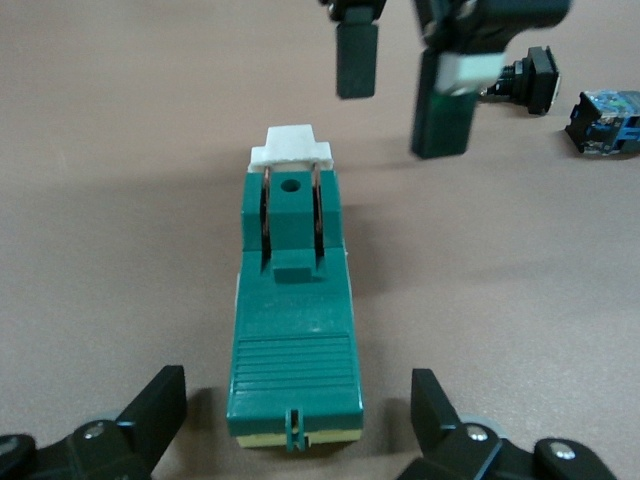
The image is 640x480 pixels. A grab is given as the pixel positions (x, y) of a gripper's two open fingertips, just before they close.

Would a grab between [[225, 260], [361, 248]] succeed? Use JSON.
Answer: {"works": true}

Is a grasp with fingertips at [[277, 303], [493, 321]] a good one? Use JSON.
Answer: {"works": false, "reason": "finger_hits_object"}

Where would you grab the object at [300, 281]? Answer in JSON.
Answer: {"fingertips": [[218, 279], [370, 273]]}

